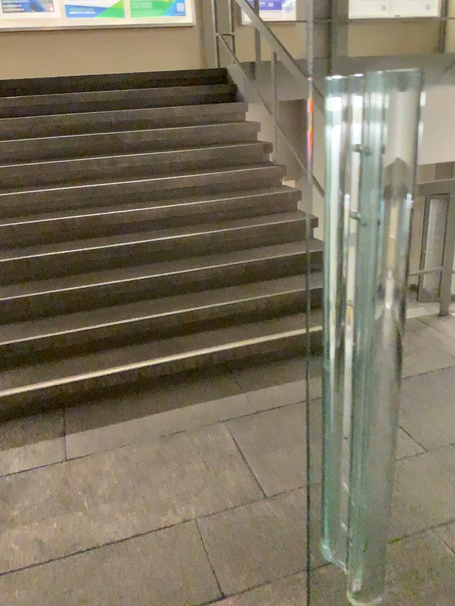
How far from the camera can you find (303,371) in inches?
115

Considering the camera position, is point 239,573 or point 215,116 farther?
point 215,116

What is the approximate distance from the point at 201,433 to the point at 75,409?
0.73m

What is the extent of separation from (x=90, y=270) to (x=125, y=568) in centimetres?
203

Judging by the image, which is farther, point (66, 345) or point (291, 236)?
point (291, 236)

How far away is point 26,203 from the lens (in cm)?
365

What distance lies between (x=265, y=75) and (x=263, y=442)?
3.32m

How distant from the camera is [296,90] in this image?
14.0ft

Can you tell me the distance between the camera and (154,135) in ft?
14.5

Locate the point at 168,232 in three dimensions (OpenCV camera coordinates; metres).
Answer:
(-0.42, -0.47, 3.64)

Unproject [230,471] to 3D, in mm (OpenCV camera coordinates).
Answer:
(15, 765, 2201)

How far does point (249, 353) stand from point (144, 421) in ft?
2.57

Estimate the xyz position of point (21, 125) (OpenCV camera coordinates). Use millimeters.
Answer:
(-1722, -1435, 4223)

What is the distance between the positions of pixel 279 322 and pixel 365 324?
87.7 inches

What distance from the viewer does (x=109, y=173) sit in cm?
400

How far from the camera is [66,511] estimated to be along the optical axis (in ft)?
6.69

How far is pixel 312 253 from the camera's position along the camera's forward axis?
359 cm

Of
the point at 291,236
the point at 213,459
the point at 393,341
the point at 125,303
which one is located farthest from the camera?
the point at 291,236

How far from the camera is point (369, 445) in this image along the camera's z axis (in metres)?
1.06

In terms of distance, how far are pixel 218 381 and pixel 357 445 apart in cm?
183

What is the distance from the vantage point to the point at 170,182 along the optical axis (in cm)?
399

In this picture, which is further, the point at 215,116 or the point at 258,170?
the point at 215,116

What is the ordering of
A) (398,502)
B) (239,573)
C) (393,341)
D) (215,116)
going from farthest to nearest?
(215,116) → (398,502) → (239,573) → (393,341)
